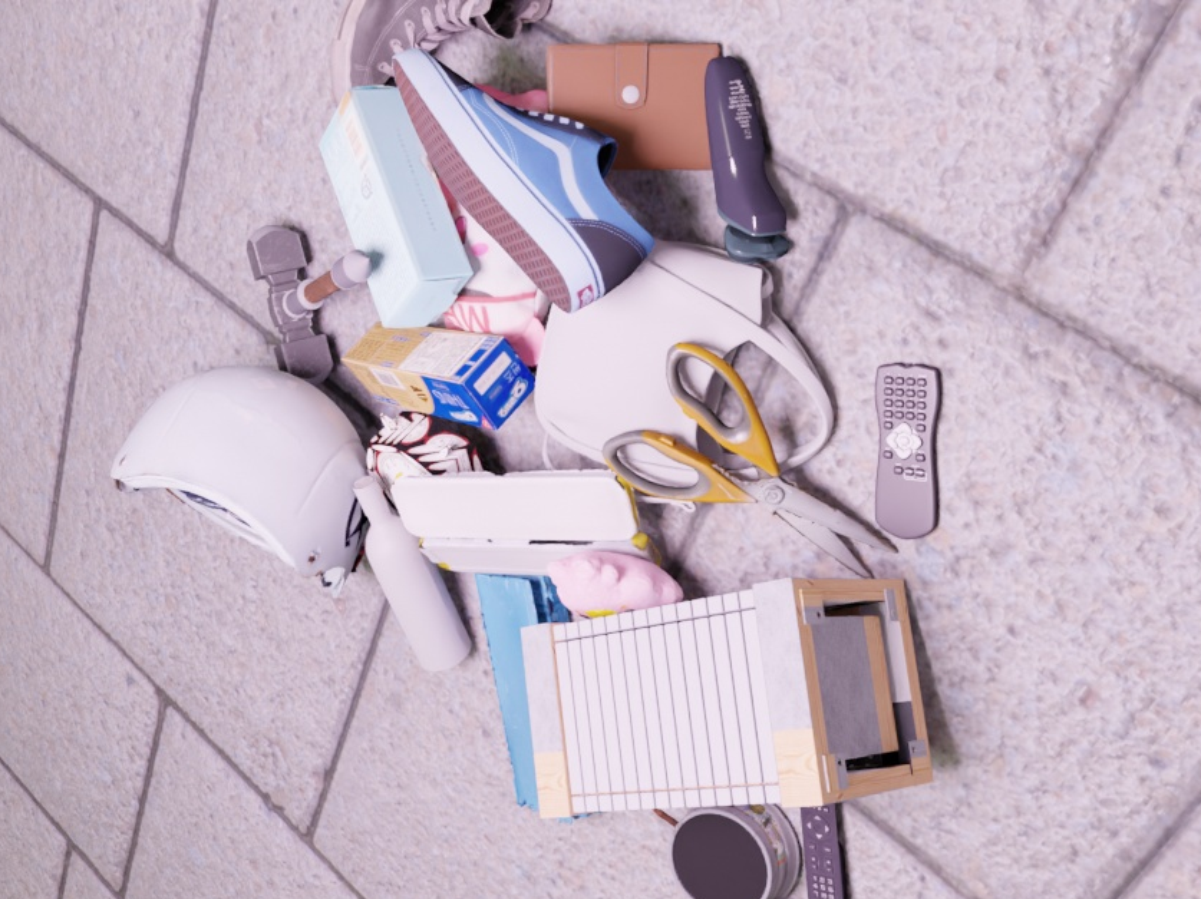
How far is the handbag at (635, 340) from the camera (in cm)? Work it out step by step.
Edge pixels: (533, 401), (833, 401)
Actual size: about 22.4 cm
Size in the image = 833 - 533 = 300 px
Focal length: about 1320 px
Distance = focal length * actual size / size in the image = 1320 * 22.4 / 300 = 98.6 cm
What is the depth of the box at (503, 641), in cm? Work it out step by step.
Edge pixels: (495, 574), (537, 808)
Actual size: about 21.1 cm
Size in the image = sqrt((537 - 495)^2 + (808 - 574)^2) = 238 px
Distance = focal length * actual size / size in the image = 1320 * 21.1 / 238 = 117.0 cm
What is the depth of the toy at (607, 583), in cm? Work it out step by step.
Edge pixels: (559, 599), (675, 580)
Actual size: about 9.2 cm
Size in the image = sqrt((675 - 559)^2 + (599 - 580)^2) = 118 px
Distance = focal length * actual size / size in the image = 1320 * 9.2 / 118 = 102.9 cm
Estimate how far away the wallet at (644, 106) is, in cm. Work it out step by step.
Edge pixels: (548, 106), (705, 106)
Actual size: about 11.2 cm
Size in the image = 705 - 548 = 157 px
Distance = focal length * actual size / size in the image = 1320 * 11.2 / 157 = 94.2 cm
